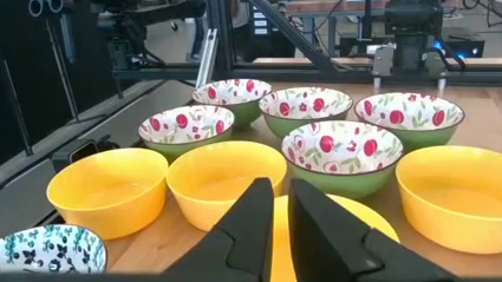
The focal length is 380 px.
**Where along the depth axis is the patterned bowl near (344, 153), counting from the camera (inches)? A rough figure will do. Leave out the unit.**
17

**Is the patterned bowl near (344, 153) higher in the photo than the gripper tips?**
yes

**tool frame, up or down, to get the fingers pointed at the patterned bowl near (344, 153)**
down

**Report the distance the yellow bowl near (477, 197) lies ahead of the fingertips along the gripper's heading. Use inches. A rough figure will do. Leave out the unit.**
9

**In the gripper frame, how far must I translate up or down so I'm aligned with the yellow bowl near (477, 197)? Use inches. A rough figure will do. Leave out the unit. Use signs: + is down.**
5

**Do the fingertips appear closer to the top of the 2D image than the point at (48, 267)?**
yes

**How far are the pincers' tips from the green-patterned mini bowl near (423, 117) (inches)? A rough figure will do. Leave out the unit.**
17

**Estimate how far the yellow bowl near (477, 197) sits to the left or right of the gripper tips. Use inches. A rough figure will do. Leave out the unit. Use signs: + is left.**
-9

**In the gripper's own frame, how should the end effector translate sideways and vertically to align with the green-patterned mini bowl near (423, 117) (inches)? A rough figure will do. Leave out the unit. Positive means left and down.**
[-9, 4]

